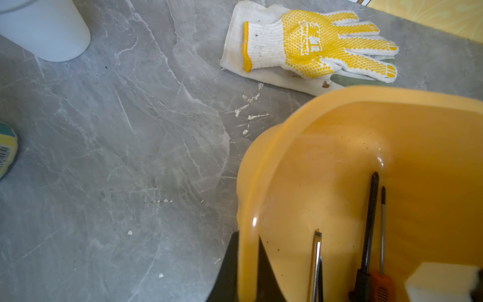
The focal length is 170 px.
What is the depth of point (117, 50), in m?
0.216
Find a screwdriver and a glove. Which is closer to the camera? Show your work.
Screwdriver: at (383, 293), depth: about 15.2 cm
Glove: at (316, 44), depth: about 23.9 cm
Compare the depths: 15.2 < 23.9
Answer: screwdriver
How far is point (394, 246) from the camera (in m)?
0.159
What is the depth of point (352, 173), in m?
0.163
